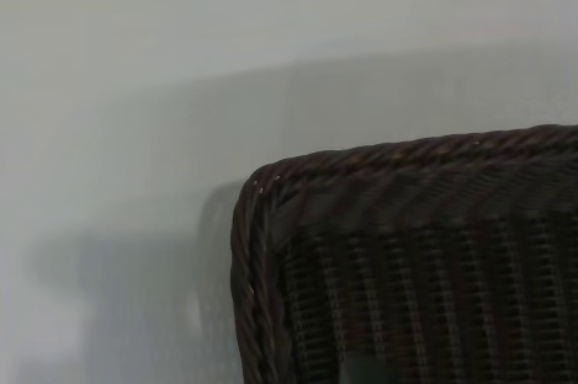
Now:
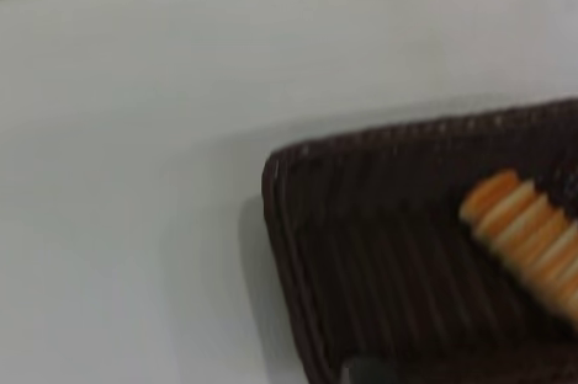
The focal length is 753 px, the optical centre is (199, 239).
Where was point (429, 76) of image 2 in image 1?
[504, 3]
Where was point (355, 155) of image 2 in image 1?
[386, 177]
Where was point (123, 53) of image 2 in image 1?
out of view
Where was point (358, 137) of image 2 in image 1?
[395, 150]
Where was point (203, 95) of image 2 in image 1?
[167, 6]
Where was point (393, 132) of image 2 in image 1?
[453, 147]
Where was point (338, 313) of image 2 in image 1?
[327, 370]
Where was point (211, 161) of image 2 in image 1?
[169, 117]
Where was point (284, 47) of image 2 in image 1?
out of view
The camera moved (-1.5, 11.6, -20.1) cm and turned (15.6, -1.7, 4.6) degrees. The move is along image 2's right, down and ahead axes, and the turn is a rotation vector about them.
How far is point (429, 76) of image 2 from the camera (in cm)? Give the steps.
In image 1: (504, 3)
Lens distortion: small
With the camera's turn undone = (504, 3) rotated by (-15.6, 1.7, -4.6) degrees = (503, 190)
Parallax in y = 190 - 76 = 114 px
Pixels from centre = 190 - 239 = -49 px
Depth = (focal length * move down - pixels from centre * move ahead) / parallax = (753 * 11.6 - (-49) * (-20.1)) / 114 = (8734.8 - 984.9) / 114 = 7749.9 / 114 = 68.0 cm
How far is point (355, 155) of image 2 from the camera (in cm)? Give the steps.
In image 1: (386, 177)
Lens distortion: small
With the camera's turn undone = (386, 177) rotated by (-15.6, 1.7, -4.6) degrees = (415, 368)
Parallax in y = 368 - 155 = 213 px
Pixels from centre = 368 - 239 = 129 px
Depth = (focal length * move down - pixels from centre * move ahead) / parallax = (753 * 11.6 - 129 * (-20.1)) / 213 = (8734.8 - (-2592.9)) / 213 = 11327.7 / 213 = 53.2 cm
